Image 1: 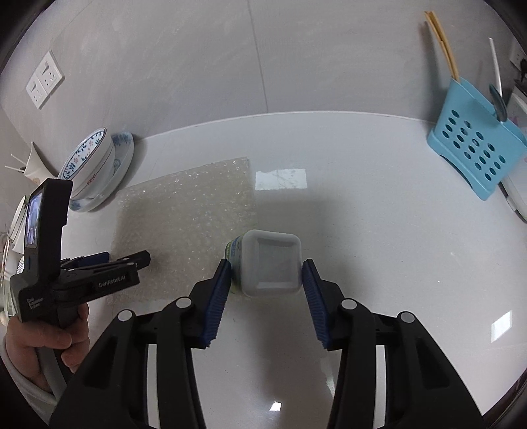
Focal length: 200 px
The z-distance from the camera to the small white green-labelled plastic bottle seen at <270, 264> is ten centimetres.
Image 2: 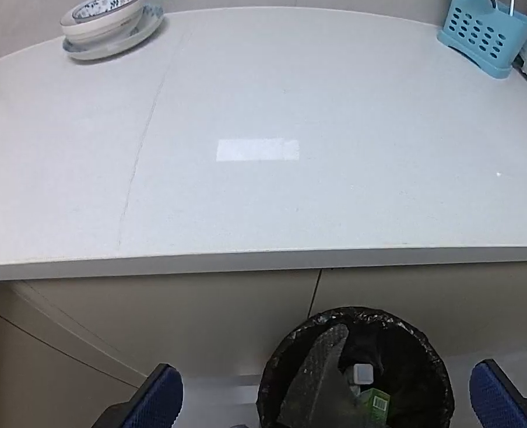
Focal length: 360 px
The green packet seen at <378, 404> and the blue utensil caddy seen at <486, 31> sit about seventy-two centimetres from each other.
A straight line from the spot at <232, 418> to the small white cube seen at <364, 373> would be fifty-five centimetres long.
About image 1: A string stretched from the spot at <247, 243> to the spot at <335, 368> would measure fifteen centimetres.
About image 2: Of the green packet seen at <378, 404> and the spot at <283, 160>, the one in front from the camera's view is the spot at <283, 160>.
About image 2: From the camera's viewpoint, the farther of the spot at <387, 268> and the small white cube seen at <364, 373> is the small white cube seen at <364, 373>.
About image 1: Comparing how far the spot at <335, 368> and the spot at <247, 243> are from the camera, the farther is the spot at <335, 368>.
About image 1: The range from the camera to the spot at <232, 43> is twenty-one centimetres.
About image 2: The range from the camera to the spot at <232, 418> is ninety-six centimetres.
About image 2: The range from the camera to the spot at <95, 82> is fifty centimetres.
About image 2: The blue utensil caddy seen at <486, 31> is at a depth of fifty centimetres.
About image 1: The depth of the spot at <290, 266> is eleven centimetres.
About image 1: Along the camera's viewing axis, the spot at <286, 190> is twenty-four centimetres out.
